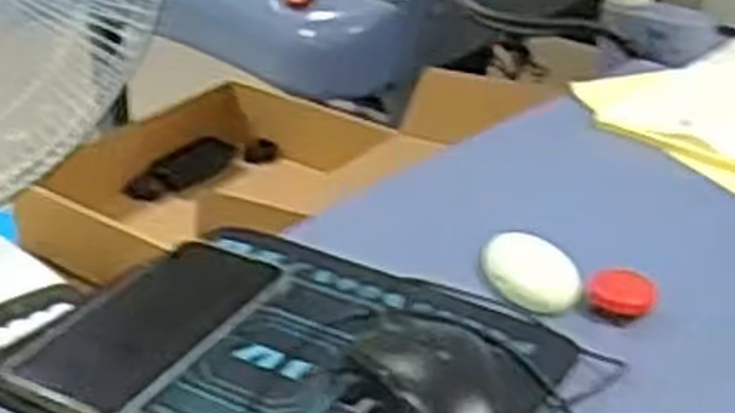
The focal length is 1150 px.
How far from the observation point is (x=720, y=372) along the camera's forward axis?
2.022ft

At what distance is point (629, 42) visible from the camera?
1.01 meters

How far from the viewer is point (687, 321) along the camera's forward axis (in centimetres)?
66.9

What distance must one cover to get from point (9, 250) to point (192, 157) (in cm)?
32.1

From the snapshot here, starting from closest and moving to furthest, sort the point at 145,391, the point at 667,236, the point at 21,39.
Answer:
the point at 145,391 < the point at 667,236 < the point at 21,39

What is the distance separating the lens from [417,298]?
2.094 feet

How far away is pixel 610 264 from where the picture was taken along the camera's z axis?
2.377 feet

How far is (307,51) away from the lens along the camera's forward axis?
1658 millimetres

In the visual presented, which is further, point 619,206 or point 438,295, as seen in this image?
point 619,206

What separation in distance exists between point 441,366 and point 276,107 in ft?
3.24

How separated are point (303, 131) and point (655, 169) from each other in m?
0.74

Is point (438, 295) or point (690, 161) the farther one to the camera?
point (690, 161)

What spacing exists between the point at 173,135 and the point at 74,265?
0.899ft

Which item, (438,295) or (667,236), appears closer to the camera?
(438,295)

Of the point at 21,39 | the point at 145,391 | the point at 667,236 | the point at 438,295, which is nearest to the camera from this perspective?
the point at 145,391

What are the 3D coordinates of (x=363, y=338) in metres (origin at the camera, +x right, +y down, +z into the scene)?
(-0.002, 0.067, 0.579)

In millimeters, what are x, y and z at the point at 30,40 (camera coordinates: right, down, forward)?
(-280, -137, 950)

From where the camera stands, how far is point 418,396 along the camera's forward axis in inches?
20.68

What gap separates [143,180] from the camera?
133.8 centimetres

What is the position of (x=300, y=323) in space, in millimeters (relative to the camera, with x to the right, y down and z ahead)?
(-36, 62, 608)

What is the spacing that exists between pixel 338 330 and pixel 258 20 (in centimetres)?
110.3

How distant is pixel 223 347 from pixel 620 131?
0.39 m

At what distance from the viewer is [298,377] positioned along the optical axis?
1.869 feet
